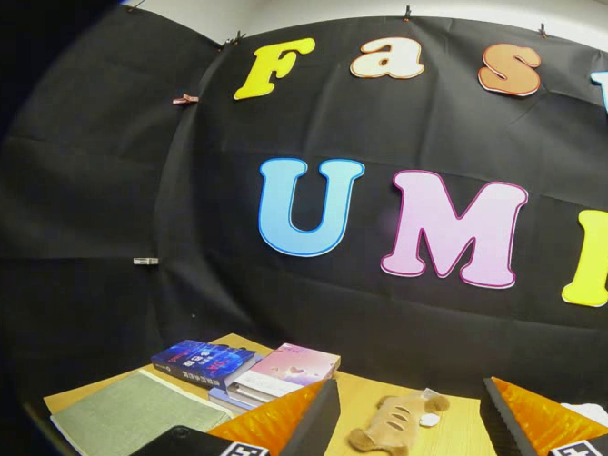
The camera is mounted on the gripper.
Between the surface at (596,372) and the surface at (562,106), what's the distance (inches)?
roughly 37.6 inches
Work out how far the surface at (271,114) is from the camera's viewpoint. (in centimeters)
Close to 99.7 centimeters.
